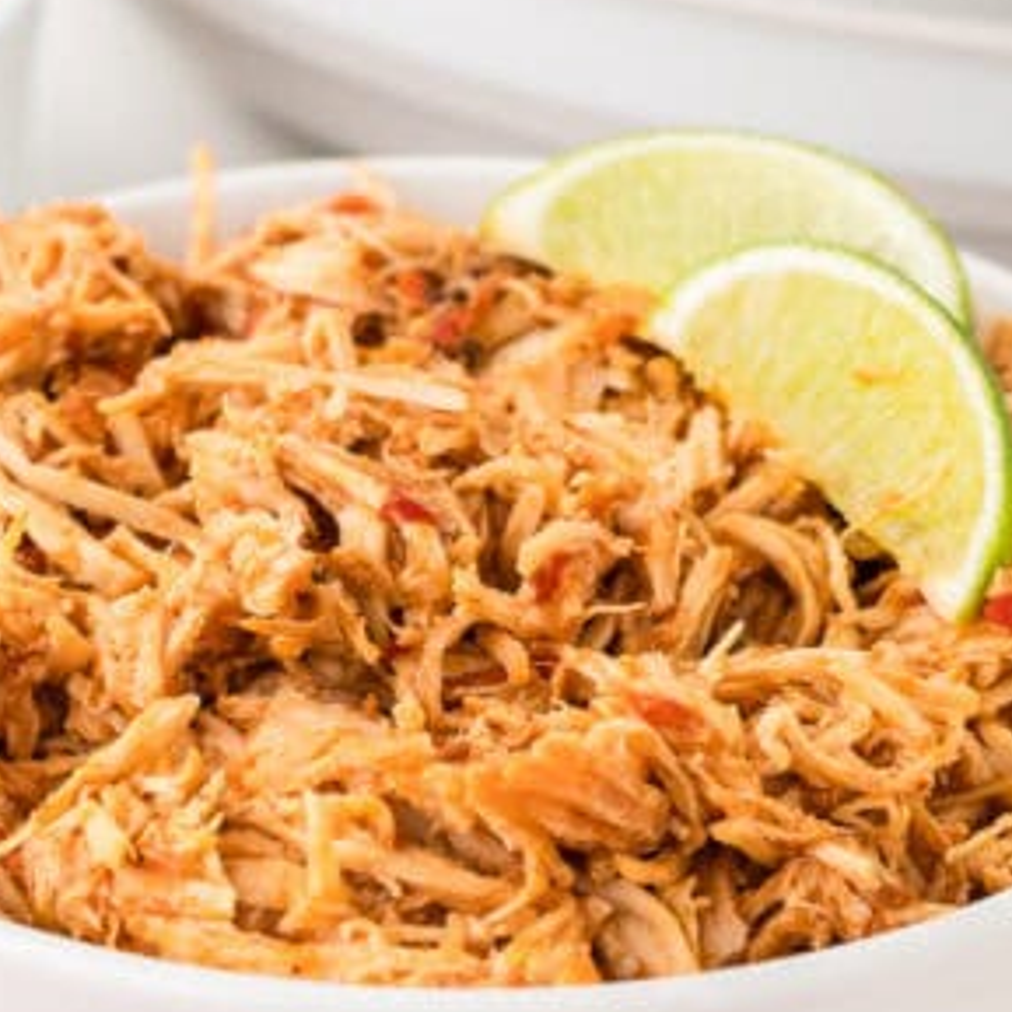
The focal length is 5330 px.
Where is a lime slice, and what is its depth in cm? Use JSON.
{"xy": [712, 211], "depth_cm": 57.3}
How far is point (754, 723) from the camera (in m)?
0.516
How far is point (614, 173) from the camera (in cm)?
57.6
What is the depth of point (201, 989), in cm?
48.5
